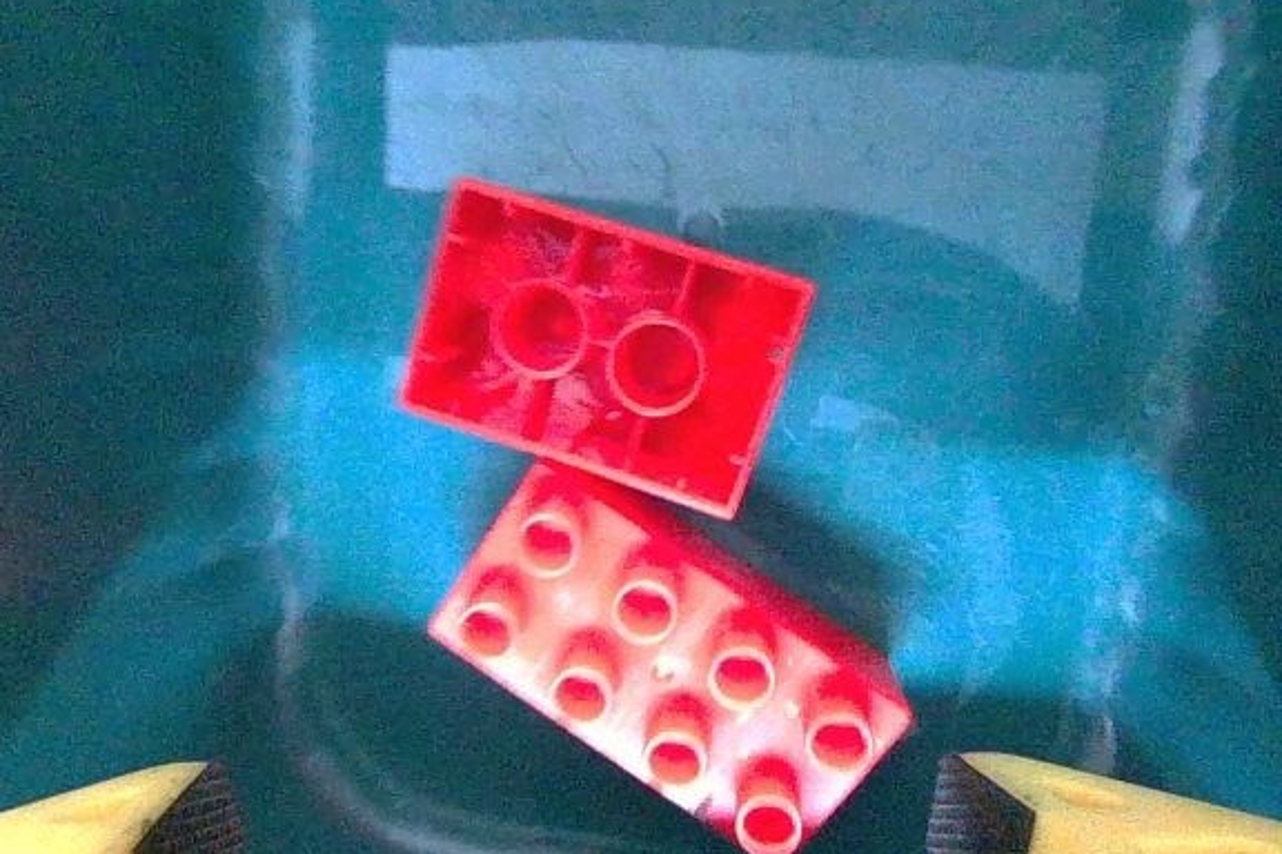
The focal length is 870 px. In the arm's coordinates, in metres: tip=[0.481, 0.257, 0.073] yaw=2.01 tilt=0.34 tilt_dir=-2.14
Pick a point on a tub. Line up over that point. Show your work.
Tub: at (103, 492)
Where the gripper would land: (623, 685)
Error right in the image ≈ -0.066 m
Error up in the image ≈ 0.030 m
Image right, in the arm's axes = (cos(yaw), sin(yaw)) = (cos(2.01), sin(2.01)) = (-0.425, 0.905)
Image up, in the arm's axes = (-sin(yaw), cos(yaw)) = (-0.905, -0.425)
Move = error right × image right + error up × image up = -0.066 × (-0.425, 0.905) + 0.030 × (-0.905, -0.425) = (0.001, -0.072) m
Goal = tip + move = (0.481, 0.257) + (0.001, -0.072) = (0.482, 0.185) m
Distance to move = √(0.001² + (-0.072)²) = 0.072 m
Already lined up (within 0.02 m)? 0.072 ≥ 0.02, so no
